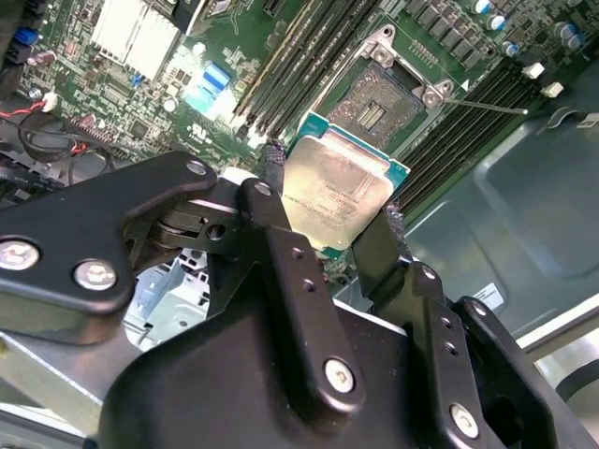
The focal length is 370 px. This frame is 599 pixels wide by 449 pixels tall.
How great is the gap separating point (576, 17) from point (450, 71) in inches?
3.03

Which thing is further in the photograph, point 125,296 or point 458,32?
point 458,32

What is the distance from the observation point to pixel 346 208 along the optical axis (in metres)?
0.147

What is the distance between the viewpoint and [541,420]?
8.2 cm

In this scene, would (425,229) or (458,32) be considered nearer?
(458,32)

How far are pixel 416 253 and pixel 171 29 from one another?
0.236 m

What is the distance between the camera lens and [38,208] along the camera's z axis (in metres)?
0.067

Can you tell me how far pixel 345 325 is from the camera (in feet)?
0.277

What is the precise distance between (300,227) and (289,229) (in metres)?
0.052

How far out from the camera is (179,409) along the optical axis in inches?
2.03

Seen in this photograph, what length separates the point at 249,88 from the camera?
10.19 inches

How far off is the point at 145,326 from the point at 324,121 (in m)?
0.230

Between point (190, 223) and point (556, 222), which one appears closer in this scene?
point (190, 223)

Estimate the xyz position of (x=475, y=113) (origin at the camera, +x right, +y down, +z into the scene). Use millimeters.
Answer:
(125, -77, 260)

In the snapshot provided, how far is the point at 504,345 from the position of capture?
0.325 feet

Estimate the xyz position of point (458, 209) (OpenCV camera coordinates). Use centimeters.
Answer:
(12.1, -1.0, 27.9)

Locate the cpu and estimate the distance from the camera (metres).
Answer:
[337, 192], 0.143 metres

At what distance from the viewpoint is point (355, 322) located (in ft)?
0.286
